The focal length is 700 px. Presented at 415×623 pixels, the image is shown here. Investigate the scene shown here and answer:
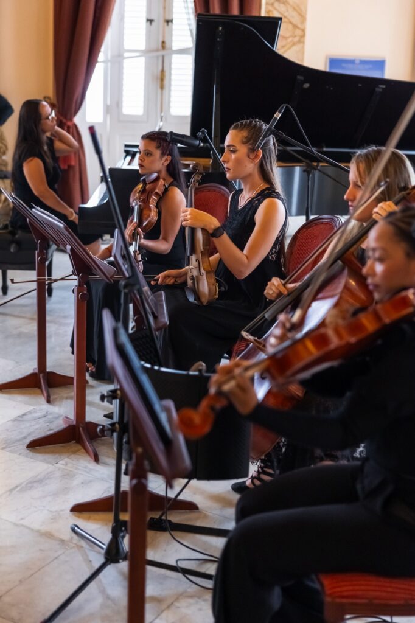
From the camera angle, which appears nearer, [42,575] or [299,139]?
[42,575]

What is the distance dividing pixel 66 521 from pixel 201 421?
1.25 m

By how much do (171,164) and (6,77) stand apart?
3789 mm

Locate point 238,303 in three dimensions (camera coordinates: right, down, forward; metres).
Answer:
(0.12, -0.03, 2.68)

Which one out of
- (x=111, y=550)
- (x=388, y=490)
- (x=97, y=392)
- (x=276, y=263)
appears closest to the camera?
(x=388, y=490)

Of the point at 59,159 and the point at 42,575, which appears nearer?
the point at 42,575

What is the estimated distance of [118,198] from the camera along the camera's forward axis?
3.76 metres

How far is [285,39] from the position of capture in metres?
6.04

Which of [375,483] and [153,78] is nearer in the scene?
[375,483]

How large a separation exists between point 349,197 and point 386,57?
4667 mm

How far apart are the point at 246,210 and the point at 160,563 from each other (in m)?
1.30

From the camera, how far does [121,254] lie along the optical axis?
6.64ft

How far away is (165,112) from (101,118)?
2.01ft

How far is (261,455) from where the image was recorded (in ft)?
6.42

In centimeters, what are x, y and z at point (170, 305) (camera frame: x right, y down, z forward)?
(-14, -2, 269)

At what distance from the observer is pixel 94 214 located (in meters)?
3.85

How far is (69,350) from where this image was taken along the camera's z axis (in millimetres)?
3793

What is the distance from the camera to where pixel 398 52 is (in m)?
6.29

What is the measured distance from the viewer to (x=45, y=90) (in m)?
6.47

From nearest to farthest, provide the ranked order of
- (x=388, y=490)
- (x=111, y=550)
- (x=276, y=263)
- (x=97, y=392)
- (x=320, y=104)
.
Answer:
(x=388, y=490) < (x=111, y=550) < (x=276, y=263) < (x=97, y=392) < (x=320, y=104)

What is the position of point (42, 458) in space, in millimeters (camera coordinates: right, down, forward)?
(-623, 556, 2637)

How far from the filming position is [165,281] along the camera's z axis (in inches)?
116

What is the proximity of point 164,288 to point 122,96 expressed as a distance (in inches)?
162
